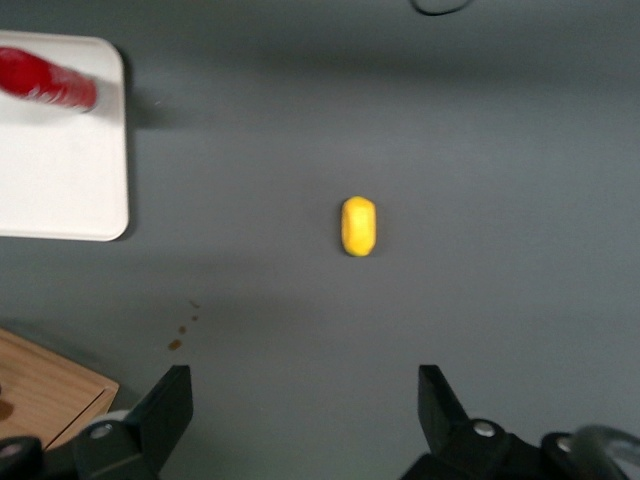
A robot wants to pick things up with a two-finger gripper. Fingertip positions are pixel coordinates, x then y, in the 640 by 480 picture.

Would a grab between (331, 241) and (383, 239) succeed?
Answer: Yes

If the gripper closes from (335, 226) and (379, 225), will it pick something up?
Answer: Yes

